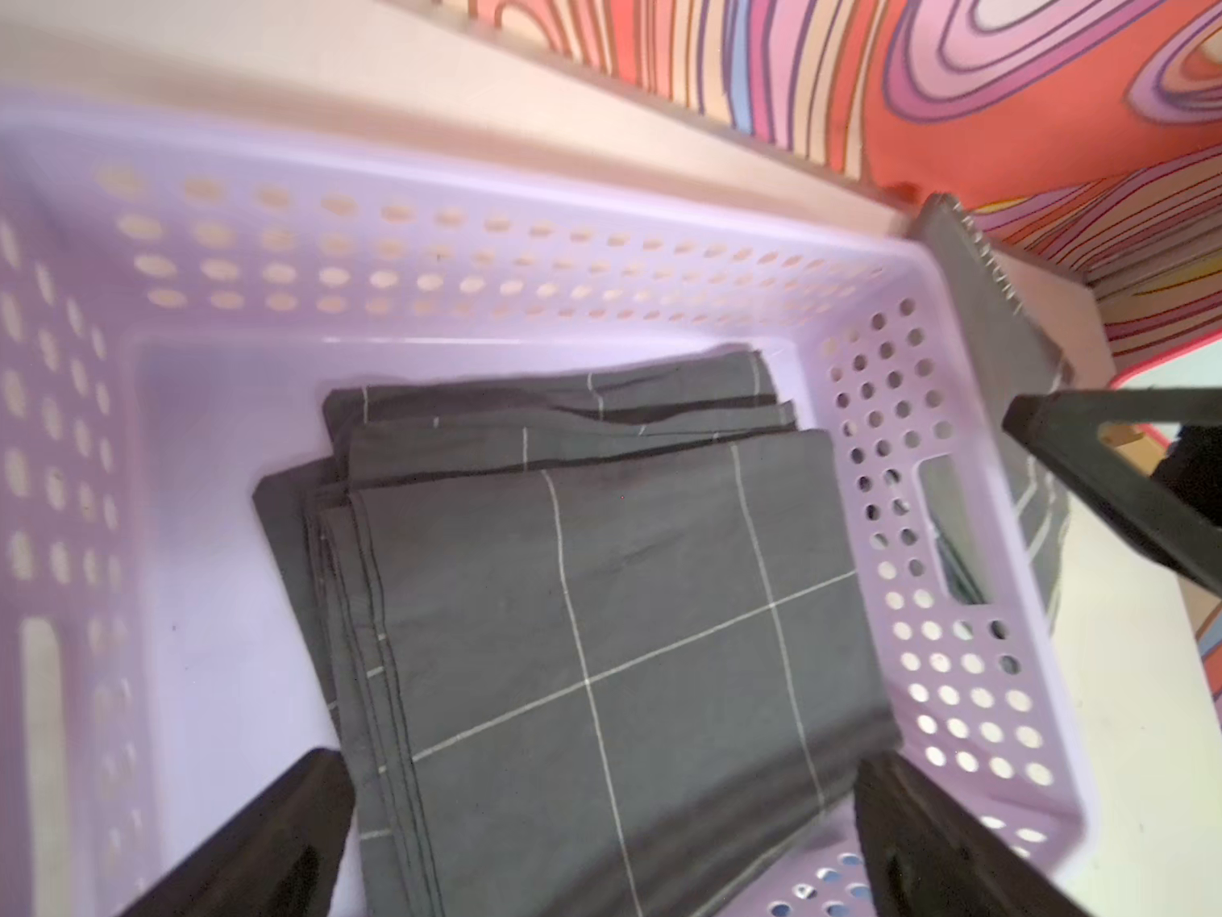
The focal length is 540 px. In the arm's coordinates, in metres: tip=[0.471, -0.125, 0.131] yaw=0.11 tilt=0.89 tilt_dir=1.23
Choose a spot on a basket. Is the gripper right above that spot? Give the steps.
Basket: at (143, 273)
Going straight down, the gripper lands at: (459, 726)
Gap right in the picture ~ -0.100 m
Gap up in the picture ~ 0.113 m
Picture right, in the arm's axes = (cos(yaw), sin(yaw)) = (cos(0.11), sin(0.11)) = (0.994, 0.110)
Picture up, in the arm's axes = (-sin(yaw), cos(yaw)) = (-0.110, 0.994)
Move = gap right * picture right + gap up * picture up = -0.100 * (0.994, 0.110) + 0.113 * (-0.110, 0.994) = (-0.112, 0.101) m
New position = tip + move = (0.471, -0.125) + (-0.112, 0.101) = (0.359, -0.024) m
Distance to move = sqrt((-0.112)**2 + 0.101**2) = 0.151 m
Lined up (within 0.02 m)? 0.151 >= 0.02, so no
